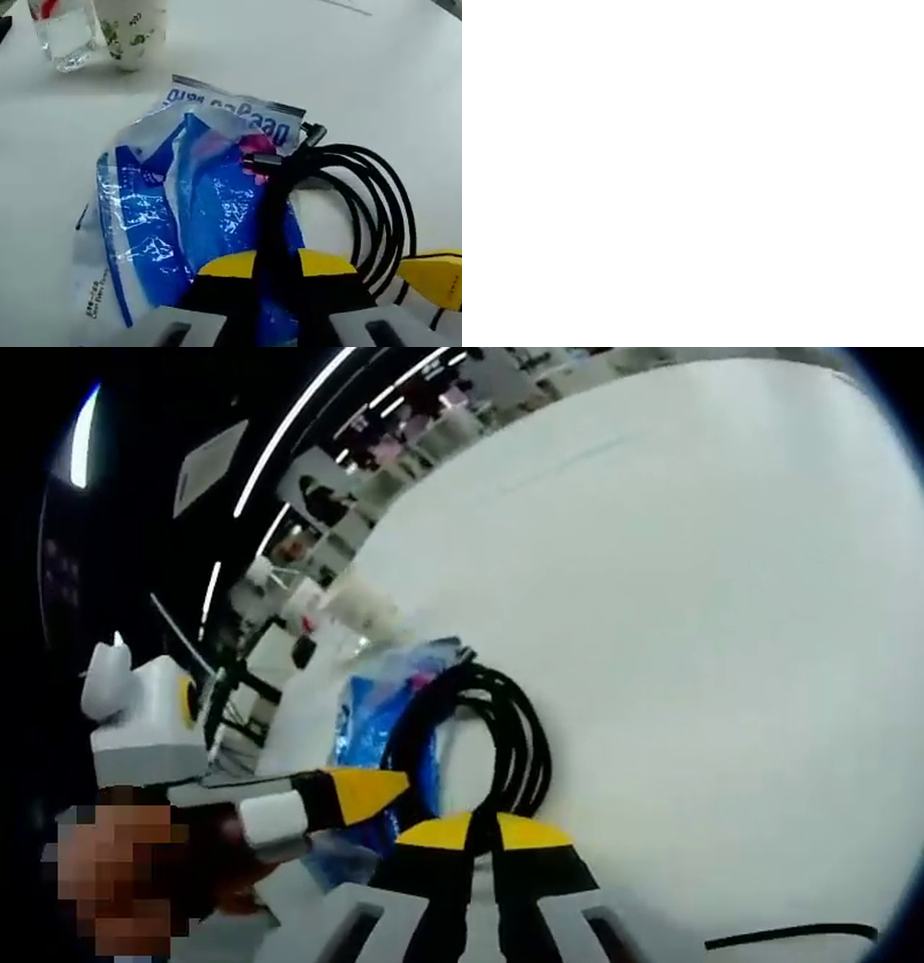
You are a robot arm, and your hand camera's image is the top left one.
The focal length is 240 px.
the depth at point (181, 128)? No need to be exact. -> about 136 millimetres
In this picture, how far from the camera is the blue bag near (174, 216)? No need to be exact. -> about 123 millimetres
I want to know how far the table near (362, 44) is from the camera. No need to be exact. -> about 259 millimetres
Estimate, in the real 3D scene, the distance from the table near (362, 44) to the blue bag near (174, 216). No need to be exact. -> about 315 millimetres
